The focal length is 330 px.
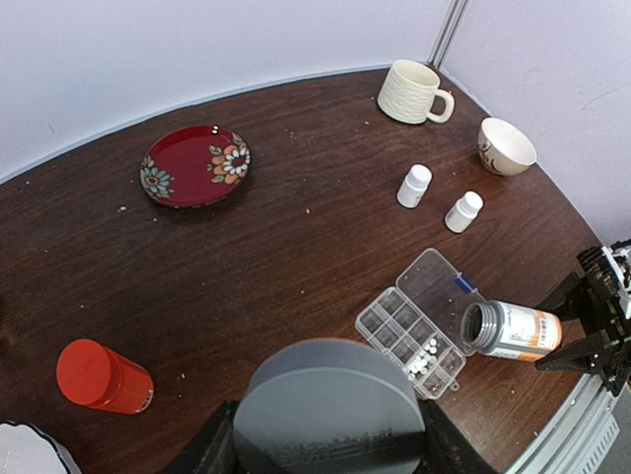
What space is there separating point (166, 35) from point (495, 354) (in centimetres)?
60.7

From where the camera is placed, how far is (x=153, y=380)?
29.3 cm

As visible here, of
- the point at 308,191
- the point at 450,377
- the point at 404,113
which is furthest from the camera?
the point at 404,113

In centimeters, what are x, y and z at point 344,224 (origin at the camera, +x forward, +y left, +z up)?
(43.0, -2.6, 2.9)

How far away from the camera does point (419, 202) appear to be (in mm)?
471

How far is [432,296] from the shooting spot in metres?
0.394

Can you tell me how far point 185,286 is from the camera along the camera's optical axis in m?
0.352

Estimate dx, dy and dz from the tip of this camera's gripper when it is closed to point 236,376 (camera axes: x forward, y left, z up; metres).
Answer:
(0.220, 0.091, -0.079)

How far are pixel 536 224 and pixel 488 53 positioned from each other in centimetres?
45.1

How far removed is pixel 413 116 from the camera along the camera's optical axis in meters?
0.550

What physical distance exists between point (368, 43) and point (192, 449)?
76.2cm

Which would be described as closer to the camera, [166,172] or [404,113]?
[166,172]

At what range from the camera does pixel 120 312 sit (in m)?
0.322

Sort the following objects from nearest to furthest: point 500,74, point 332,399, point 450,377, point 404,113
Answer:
point 332,399 → point 450,377 → point 404,113 → point 500,74

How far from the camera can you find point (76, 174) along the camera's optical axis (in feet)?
1.327

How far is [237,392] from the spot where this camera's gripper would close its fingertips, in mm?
248

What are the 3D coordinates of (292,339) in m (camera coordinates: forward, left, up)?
(0.343, 0.034, -0.098)

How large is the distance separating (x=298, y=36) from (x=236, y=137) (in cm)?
26.1

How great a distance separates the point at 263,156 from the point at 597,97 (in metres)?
0.657

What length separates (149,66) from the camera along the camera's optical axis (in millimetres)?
431

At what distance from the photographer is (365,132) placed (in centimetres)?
53.3

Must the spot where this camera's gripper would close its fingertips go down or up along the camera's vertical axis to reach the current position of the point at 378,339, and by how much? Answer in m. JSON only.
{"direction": "down", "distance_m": 0.046}

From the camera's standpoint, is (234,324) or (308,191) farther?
(308,191)

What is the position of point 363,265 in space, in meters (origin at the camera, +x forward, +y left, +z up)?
(0.403, -0.047, -0.022)

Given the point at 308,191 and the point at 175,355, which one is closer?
the point at 175,355

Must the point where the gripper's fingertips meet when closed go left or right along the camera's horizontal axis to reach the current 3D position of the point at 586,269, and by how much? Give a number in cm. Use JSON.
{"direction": "right", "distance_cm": 21.6}

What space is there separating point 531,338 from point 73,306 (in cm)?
49.6
